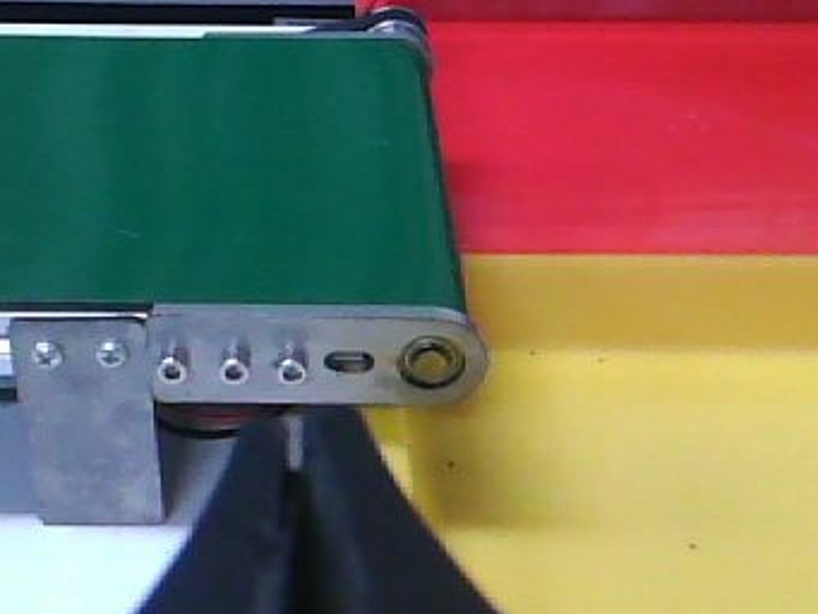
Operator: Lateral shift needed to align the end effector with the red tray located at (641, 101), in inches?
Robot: 5.8 inches right.
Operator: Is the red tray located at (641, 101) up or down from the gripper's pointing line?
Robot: Down.
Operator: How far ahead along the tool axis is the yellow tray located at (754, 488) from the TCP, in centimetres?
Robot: Approximately 17.7 centimetres.
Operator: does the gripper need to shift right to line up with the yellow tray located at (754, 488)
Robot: Yep.
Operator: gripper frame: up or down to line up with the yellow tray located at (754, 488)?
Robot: Down.
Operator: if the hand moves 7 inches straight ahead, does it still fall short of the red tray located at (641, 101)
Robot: Yep.
